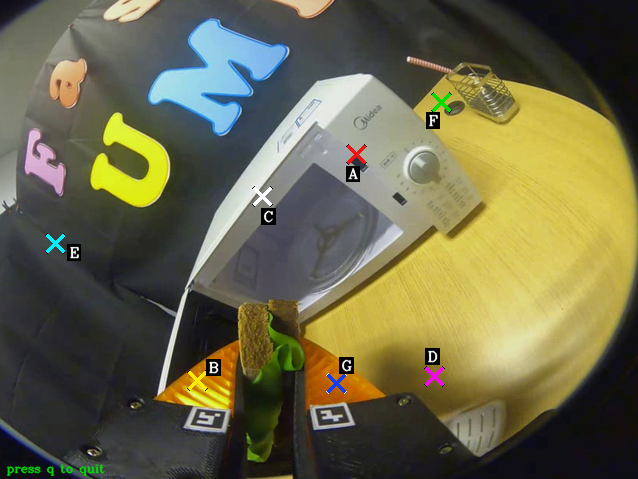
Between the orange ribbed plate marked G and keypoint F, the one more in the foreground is the orange ribbed plate marked G.
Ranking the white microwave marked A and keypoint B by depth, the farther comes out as the white microwave marked A.
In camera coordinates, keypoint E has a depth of 62.2 centimetres.
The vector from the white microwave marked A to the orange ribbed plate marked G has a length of 20.8 centimetres.
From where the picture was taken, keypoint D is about 23.1 centimetres away.
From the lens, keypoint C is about 25.3 centimetres away.
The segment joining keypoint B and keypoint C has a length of 20.9 centimetres.
